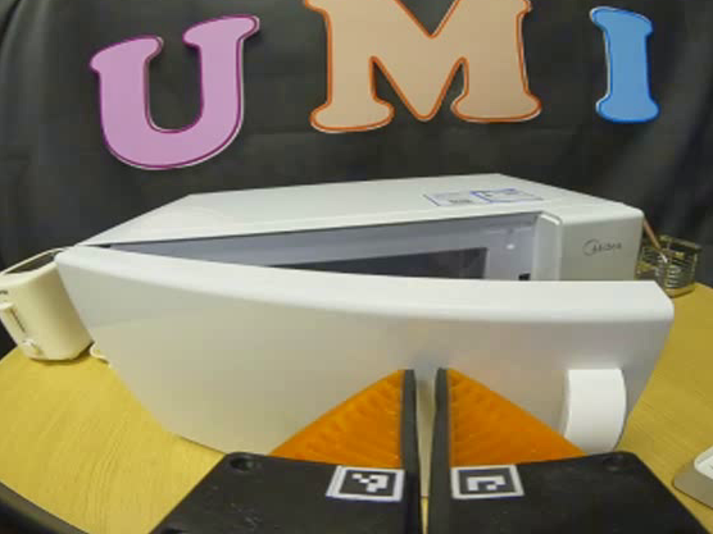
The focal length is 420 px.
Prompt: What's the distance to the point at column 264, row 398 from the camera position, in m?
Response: 0.206 meters.

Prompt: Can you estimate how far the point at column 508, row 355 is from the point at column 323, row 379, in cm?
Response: 8.2 centimeters.

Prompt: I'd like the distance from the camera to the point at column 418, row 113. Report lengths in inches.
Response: 21.9 inches.

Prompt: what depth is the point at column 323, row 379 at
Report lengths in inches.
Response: 7.0 inches.

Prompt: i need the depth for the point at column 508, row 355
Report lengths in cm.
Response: 14.4 centimeters.

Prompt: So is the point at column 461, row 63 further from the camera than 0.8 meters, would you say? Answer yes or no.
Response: No.

